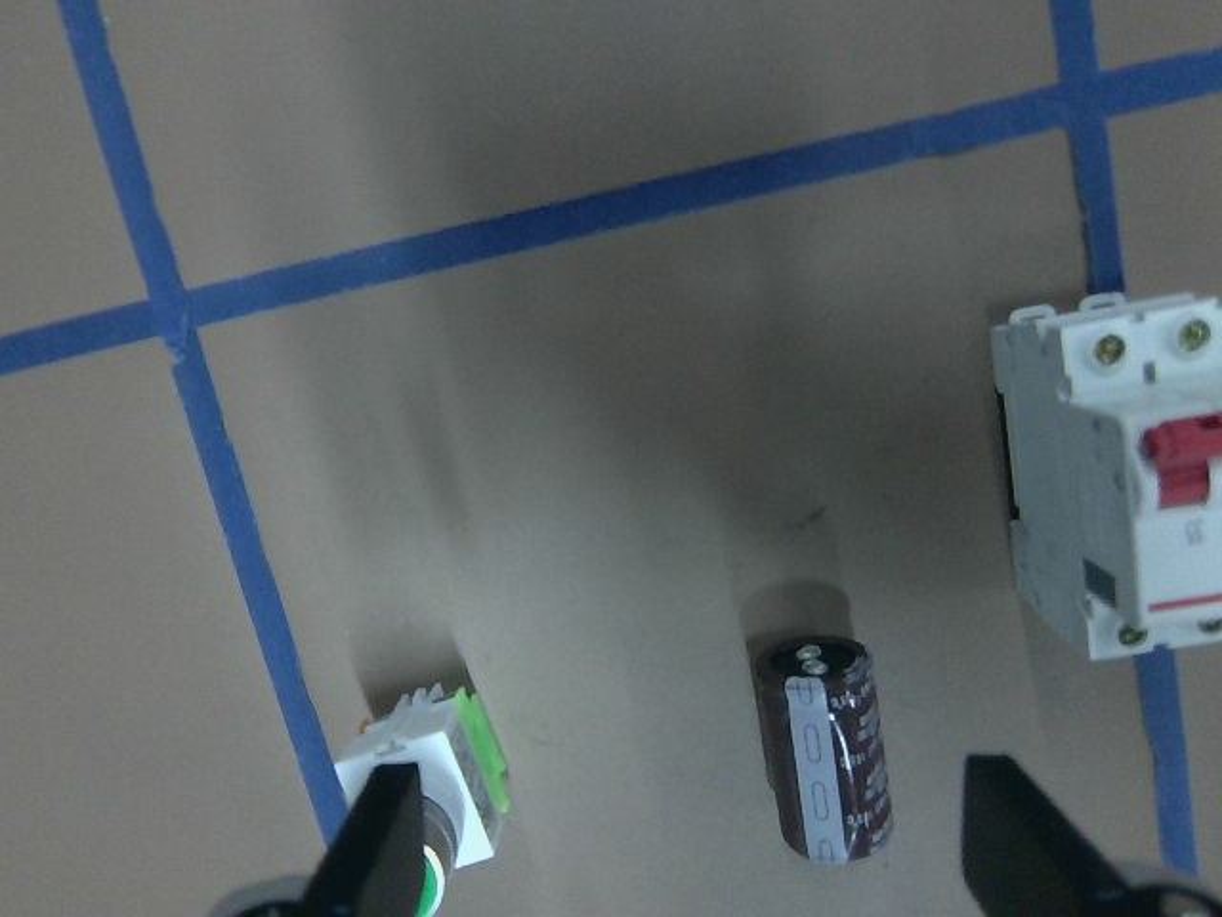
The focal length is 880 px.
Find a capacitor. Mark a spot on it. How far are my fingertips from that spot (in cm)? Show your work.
Where the fingertips would meet: pixel (684, 778), depth ≈ 16.0 cm
Capacitor: pixel (821, 725), depth ≈ 21.5 cm
Forward = object depth - fingertip depth = 21.5 - 16.0 = 5.5 cm
Right of the fingertips ≈ 3.8 cm
Down from the fingertips ≈ 0.7 cm
Distance = √(forward² + right² + down²) = √(5.5² + 3.8² + 0.7²) = 6.7 cm
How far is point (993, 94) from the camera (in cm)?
21.5
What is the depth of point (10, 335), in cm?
23.1
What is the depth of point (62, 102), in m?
0.221
